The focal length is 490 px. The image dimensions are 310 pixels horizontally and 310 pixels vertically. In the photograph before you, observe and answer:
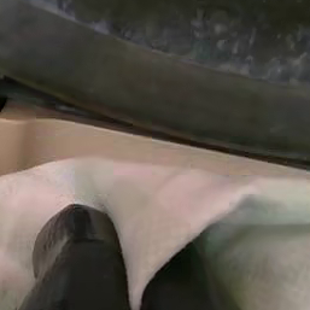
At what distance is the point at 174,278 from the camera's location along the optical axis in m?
0.06

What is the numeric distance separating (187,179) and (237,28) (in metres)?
0.31

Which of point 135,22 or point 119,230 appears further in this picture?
point 135,22

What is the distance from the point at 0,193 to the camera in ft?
0.34

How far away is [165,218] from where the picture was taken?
72mm

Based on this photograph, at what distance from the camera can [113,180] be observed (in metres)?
0.09

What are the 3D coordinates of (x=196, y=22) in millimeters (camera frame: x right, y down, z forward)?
(28, -94, 365)

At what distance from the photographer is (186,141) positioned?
33.1 cm

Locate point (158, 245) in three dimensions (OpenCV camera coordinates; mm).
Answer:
(0, 13, 68)

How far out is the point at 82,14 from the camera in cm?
34.2

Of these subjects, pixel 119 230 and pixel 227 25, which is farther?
pixel 227 25

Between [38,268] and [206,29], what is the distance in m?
0.32

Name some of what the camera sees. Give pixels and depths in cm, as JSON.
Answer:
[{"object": "washer", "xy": [173, 134], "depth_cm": 32.8}]

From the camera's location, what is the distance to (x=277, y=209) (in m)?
0.08

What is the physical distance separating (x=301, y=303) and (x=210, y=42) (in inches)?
12.36

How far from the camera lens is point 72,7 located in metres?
0.34

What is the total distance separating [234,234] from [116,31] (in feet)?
0.95
